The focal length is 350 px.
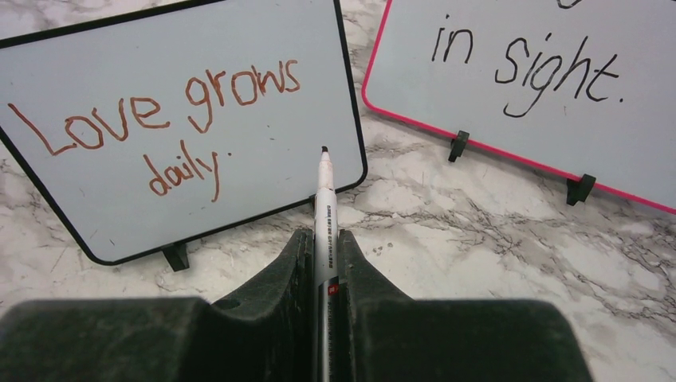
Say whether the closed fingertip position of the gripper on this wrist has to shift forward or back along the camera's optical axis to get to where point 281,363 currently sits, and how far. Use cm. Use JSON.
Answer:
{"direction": "back", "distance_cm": 9.3}

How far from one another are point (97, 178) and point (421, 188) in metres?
0.339

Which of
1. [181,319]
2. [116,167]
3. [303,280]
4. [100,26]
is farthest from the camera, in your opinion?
[116,167]

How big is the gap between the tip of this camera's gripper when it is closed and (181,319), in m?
0.118

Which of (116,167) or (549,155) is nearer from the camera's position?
(116,167)

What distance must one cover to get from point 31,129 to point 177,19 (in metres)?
0.149

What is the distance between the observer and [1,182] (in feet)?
1.341

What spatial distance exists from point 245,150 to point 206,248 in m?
0.125

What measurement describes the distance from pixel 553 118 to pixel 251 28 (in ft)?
1.111

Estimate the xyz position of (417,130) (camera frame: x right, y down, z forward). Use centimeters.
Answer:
(10.3, -8.6, 46.6)

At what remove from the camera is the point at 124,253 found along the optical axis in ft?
1.134

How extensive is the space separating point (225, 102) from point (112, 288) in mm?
232

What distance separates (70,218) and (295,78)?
24.5 cm

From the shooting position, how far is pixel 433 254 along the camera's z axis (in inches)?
15.28

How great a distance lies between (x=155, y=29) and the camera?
272 millimetres

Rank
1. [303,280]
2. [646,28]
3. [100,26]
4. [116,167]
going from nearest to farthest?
[303,280] → [100,26] → [116,167] → [646,28]

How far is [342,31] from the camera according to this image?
31.5 cm

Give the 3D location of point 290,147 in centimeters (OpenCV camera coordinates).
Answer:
(-5.0, -4.6, 34.9)

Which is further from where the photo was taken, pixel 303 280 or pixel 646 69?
pixel 646 69

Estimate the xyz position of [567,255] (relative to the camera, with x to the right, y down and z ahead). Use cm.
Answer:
(26.0, 7.2, 39.2)

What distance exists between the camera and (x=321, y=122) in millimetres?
346

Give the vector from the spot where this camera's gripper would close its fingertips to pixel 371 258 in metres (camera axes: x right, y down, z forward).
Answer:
(0.040, 0.053, 0.235)

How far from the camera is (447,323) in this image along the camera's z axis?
32 millimetres

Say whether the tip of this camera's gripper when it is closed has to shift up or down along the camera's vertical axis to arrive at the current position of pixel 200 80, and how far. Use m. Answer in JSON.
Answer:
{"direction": "up", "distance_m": 0.117}

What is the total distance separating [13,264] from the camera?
0.366 m

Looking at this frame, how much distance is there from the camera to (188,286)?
1.190 ft

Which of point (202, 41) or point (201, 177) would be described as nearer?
point (202, 41)
